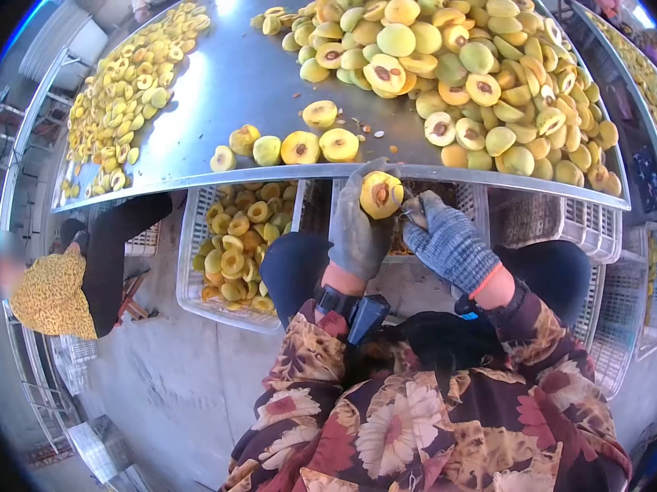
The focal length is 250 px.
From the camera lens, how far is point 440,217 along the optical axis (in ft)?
0.860

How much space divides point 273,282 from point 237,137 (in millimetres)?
268

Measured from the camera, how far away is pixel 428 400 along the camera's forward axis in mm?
197

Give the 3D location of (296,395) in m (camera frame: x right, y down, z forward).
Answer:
(-0.041, 0.180, 0.266)

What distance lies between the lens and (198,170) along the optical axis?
19.50 inches

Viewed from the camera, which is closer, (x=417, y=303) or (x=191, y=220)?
(x=191, y=220)

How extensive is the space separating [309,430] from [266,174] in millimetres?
378

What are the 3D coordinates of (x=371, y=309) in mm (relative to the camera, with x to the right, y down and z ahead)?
(51, 77, 297)

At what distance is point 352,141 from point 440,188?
1.566 feet

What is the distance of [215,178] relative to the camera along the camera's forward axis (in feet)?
1.402

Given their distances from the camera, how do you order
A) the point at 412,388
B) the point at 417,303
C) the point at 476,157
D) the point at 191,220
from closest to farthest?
the point at 412,388 < the point at 476,157 < the point at 191,220 < the point at 417,303

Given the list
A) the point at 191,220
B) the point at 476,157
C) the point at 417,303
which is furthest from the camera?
the point at 417,303

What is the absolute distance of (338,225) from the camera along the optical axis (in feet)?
0.989

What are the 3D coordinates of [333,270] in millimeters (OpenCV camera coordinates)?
(6, 31, 318)

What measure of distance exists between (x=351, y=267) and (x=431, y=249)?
0.097m

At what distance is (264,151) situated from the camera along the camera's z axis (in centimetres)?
40.3

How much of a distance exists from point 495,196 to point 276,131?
2.347 ft

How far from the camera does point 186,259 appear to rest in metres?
0.649

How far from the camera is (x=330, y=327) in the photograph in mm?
311

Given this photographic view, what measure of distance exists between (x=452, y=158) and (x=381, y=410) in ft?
1.281

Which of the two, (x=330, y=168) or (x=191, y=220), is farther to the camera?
(x=191, y=220)

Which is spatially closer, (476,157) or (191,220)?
(476,157)

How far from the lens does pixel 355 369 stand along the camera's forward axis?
34.8 cm
